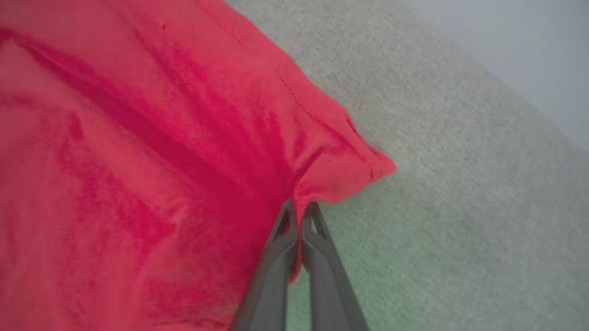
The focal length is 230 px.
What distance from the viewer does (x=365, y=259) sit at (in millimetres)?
138

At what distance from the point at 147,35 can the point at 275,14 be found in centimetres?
8.9

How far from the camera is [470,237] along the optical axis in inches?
5.88

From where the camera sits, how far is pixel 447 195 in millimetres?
152

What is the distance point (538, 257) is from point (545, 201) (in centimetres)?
4.3

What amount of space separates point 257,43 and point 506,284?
0.775 feet

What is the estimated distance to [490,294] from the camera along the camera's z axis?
145 millimetres

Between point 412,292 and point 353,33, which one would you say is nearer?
point 412,292

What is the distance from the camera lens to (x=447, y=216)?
150 mm

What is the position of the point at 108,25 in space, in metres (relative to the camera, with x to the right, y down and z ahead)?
(-0.124, -0.094, 0.147)

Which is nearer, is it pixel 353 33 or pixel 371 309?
pixel 371 309

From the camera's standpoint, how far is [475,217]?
15.2cm

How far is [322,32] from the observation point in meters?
0.17

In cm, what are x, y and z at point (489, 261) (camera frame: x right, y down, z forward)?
(13.1, 6.5, 14.8)

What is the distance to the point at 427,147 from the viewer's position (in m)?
0.16

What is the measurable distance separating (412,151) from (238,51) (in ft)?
0.44
